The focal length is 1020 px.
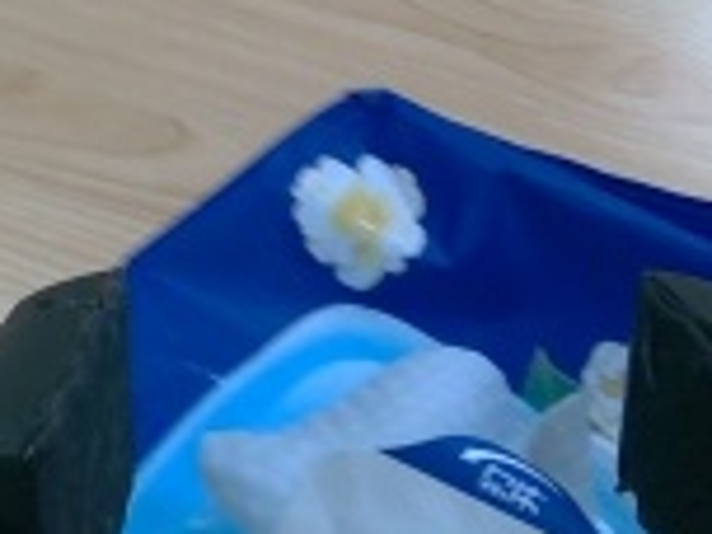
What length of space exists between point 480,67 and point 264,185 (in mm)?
62

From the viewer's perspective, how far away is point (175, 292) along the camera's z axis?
0.201 meters

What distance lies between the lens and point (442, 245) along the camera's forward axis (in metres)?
0.208

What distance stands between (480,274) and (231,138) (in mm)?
65

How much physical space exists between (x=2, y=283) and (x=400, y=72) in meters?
0.103

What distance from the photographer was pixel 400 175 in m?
0.217

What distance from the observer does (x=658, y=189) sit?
0.722 feet

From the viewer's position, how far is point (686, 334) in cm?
8.9

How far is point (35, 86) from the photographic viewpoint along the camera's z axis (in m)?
0.236

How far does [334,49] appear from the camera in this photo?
0.805 feet

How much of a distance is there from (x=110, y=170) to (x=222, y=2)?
0.058m

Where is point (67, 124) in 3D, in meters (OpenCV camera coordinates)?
(-0.066, -0.033, 0.230)

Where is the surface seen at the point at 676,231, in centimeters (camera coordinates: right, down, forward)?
(6.4, -0.7, 20.8)

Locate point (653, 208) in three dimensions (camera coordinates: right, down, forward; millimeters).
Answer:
(62, -12, 217)

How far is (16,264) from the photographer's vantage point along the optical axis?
8.18 inches

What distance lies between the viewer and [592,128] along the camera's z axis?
0.232 metres

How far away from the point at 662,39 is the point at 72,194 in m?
0.144
